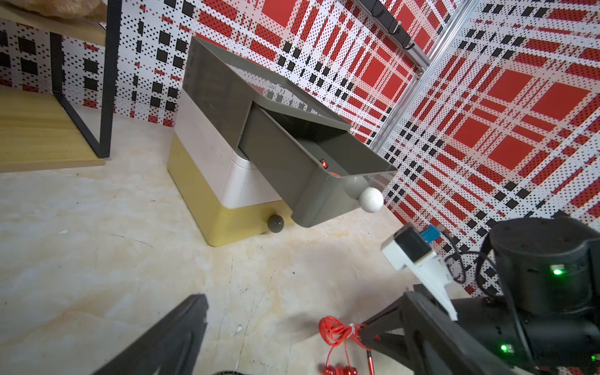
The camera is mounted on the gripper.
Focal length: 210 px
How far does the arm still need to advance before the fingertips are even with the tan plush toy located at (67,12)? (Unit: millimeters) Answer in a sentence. Measured along the approach axis, the fingertips are short of the tan plush toy located at (67,12) by 193 millimeters.
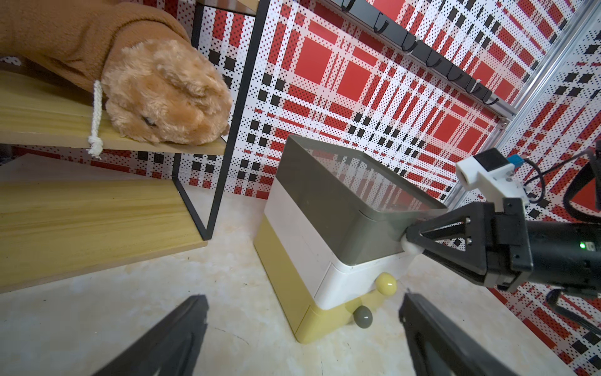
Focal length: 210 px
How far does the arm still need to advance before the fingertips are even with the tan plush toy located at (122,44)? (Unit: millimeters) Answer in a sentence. Measured along the approach axis, the fingertips are short of the tan plush toy located at (122,44) by 165 millimeters.
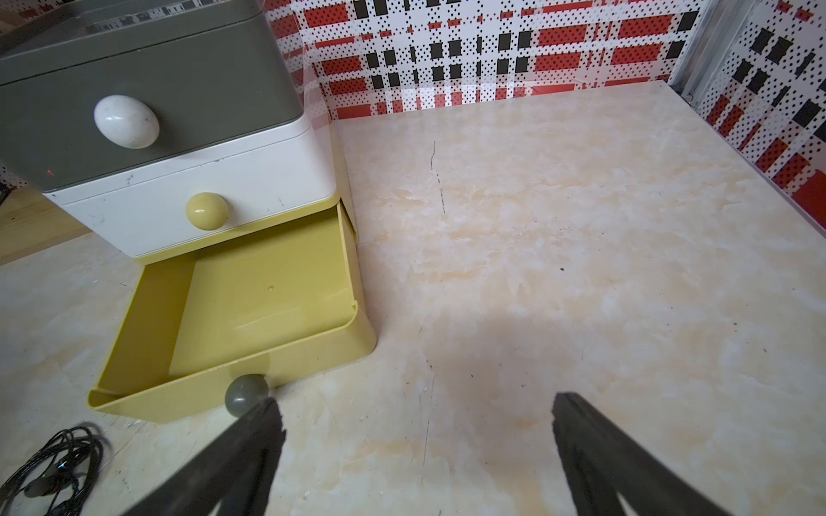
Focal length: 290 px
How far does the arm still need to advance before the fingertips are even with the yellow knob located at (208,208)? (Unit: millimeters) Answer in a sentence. Measured along the approach axis, the fingertips are short of the yellow knob located at (208,208) by 156 millimeters.
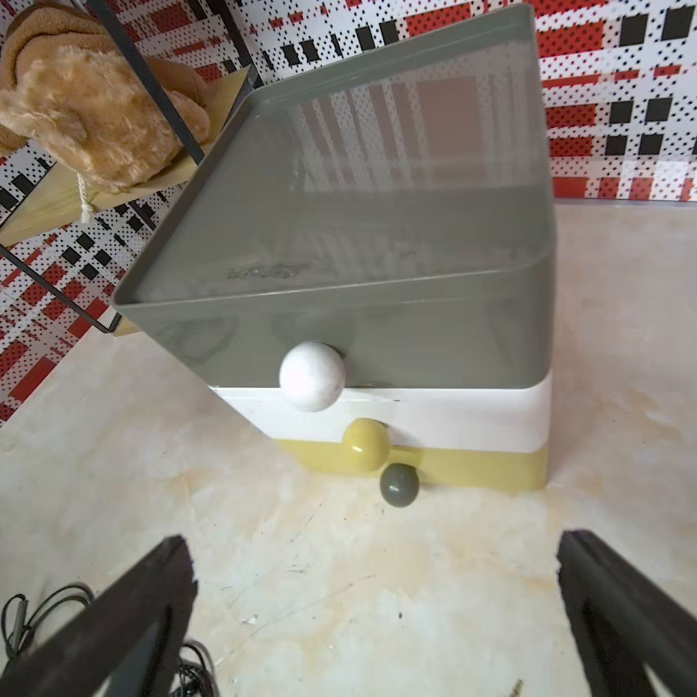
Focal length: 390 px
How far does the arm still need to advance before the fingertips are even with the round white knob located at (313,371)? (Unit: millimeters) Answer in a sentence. Measured along the approach axis, the fingertips are short of the round white knob located at (313,371) by 79 millimeters.
